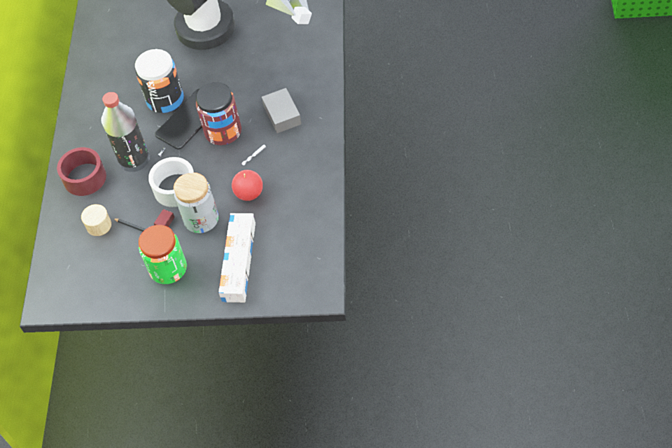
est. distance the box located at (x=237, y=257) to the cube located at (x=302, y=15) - 1.7 ft
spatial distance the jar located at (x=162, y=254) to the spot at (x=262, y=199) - 0.9 ft
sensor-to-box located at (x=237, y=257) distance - 7.0 ft
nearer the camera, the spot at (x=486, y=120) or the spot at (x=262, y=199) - the spot at (x=262, y=199)
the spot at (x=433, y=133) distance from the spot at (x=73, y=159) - 4.1 ft
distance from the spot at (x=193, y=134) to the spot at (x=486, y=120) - 3.8 ft
